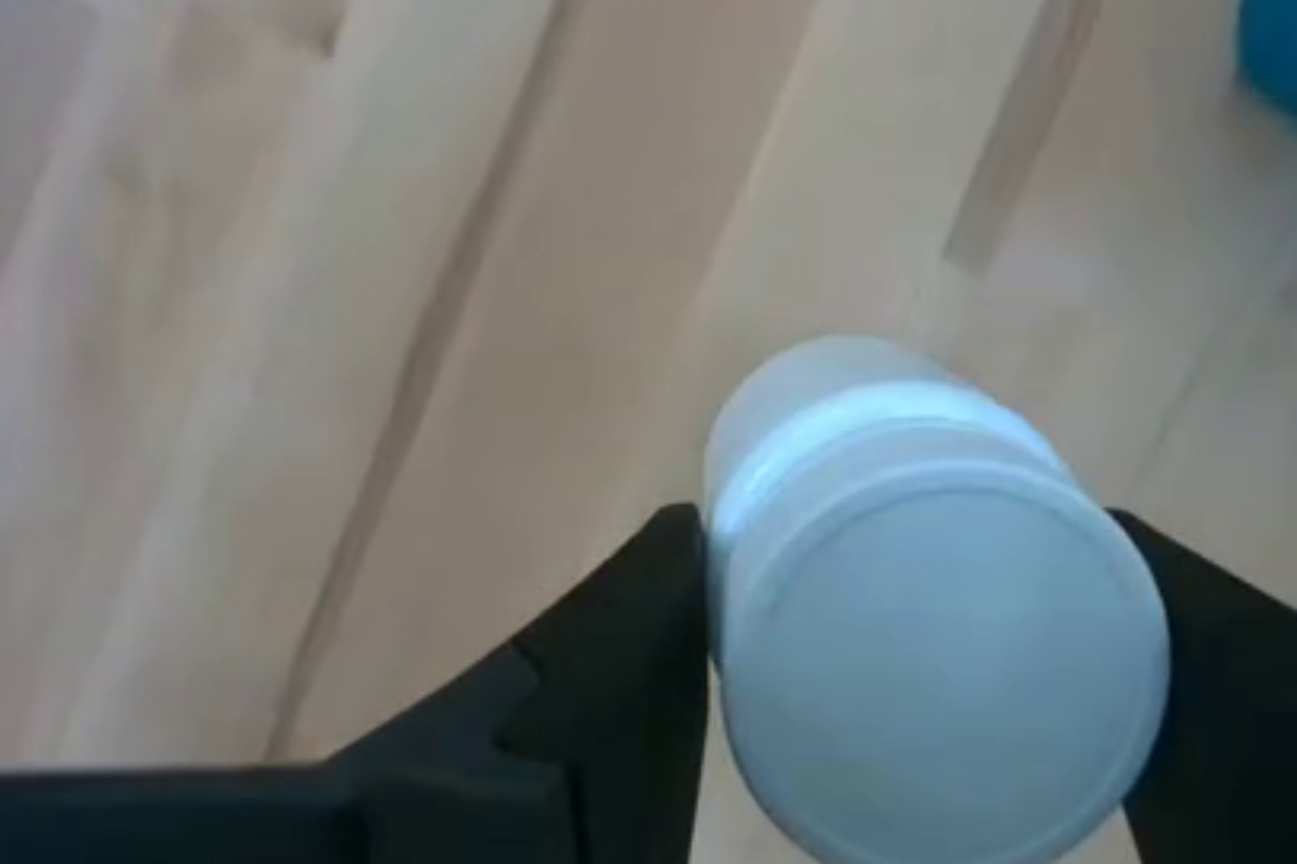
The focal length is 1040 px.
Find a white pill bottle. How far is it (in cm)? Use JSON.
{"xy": [938, 636], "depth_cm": 8.0}
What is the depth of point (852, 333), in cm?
24.8
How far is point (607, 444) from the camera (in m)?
0.25
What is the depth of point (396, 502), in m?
0.25
